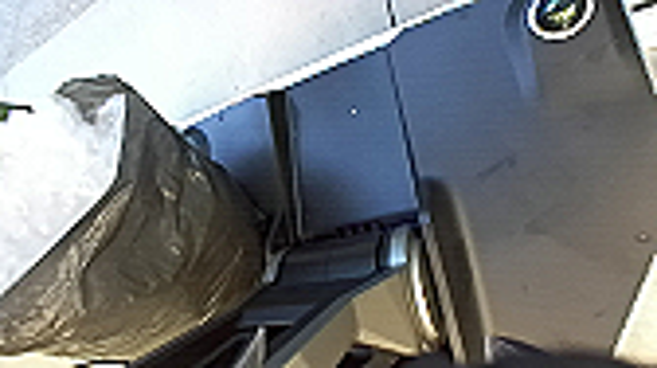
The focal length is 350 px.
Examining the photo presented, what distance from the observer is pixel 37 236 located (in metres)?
0.28

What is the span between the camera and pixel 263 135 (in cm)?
52.3

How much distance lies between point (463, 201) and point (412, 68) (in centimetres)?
16.5

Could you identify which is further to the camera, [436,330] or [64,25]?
[64,25]

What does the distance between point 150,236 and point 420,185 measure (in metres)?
0.28

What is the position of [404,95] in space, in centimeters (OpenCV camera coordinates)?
(9.1, -10.5, 42.0)

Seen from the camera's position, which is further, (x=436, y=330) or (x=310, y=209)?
(x=310, y=209)

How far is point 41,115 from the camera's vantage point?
30.5 cm

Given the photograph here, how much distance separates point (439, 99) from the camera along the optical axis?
15.77 inches

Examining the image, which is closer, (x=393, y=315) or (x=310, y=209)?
(x=393, y=315)

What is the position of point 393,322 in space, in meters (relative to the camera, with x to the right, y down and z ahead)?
(0.056, 0.119, 0.303)

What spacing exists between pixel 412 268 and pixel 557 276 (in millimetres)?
148

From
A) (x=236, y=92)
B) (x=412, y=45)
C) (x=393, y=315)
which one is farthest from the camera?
(x=236, y=92)

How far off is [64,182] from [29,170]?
0.104 feet

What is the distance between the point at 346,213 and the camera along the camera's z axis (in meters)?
0.47

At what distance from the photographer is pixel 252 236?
43.9 cm

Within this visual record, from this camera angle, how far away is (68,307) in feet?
0.95

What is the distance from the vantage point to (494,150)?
376 millimetres

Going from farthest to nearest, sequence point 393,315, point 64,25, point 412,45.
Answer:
point 64,25 > point 412,45 > point 393,315

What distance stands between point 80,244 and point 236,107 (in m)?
0.32

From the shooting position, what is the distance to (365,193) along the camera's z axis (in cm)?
45.3

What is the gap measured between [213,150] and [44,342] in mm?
324

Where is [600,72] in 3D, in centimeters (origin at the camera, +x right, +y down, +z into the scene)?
(26.1, -10.7, 33.8)
